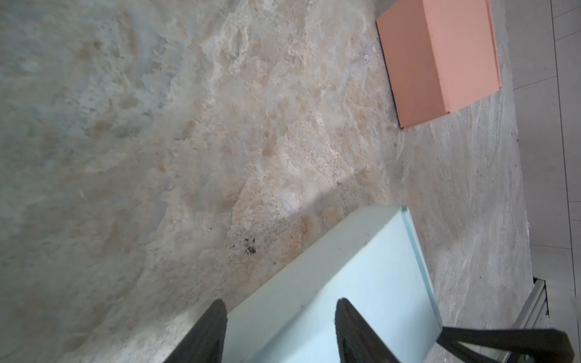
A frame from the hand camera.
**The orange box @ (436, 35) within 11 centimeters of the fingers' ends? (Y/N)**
N

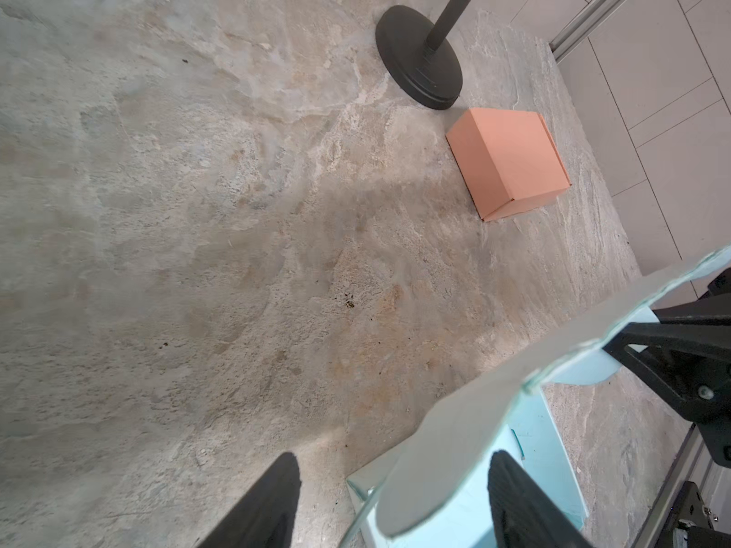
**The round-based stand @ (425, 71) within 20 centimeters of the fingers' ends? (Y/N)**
N

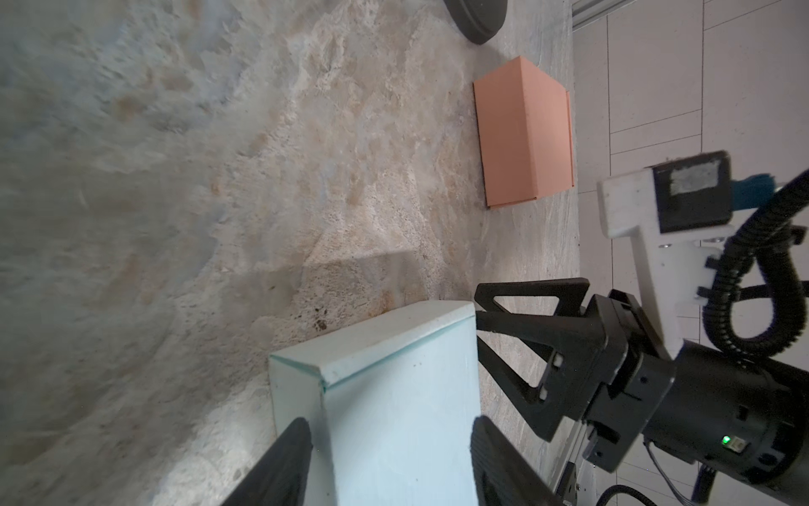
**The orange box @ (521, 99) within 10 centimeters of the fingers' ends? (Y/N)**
N

